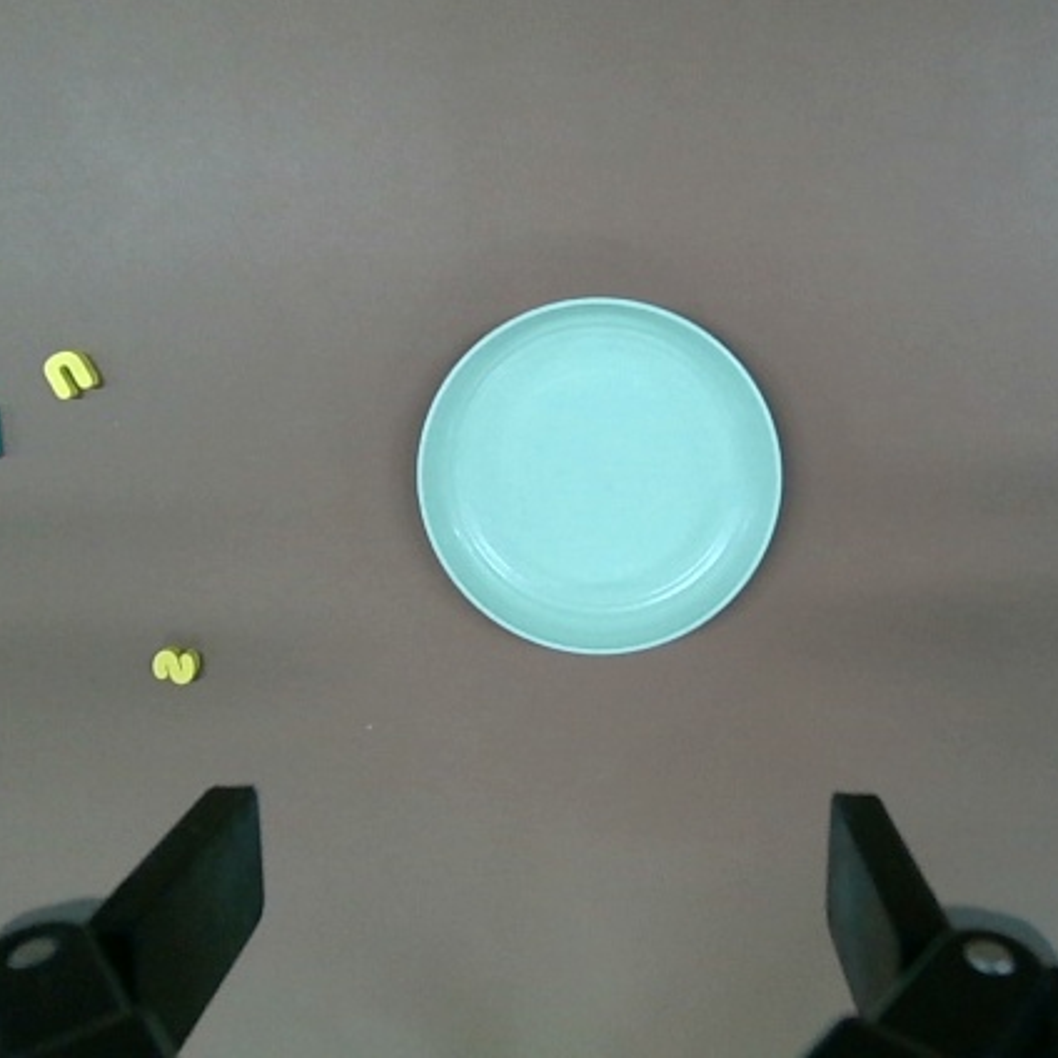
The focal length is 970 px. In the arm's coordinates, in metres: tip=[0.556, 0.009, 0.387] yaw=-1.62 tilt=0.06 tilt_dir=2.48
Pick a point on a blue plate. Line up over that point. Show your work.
Blue plate: at (597, 457)
Where the gripper would land: (614, 457)
Error right in the image ≈ -0.010 m
Error up in the image ≈ 0.000 m
Image right, in the arm's axes = (cos(yaw), sin(yaw)) = (cos(-1.62), sin(-1.62)) = (-0.049, -0.999)
Image up, in the arm's axes = (-sin(yaw), cos(yaw)) = (0.999, -0.049)
Move = error right × image right + error up × image up = -0.010 × (-0.049, -0.999) + 0.000 × (0.999, -0.049) = (0.000, 0.010) m
New position = tip + move = (0.556, 0.009) + (0.000, 0.010) = (0.556, 0.019) m
Length of the move = √(0.000² + 0.010²) = 0.010 m
Lined up to begin with (within 0.02 m)? 0.010 < 0.02, so yes
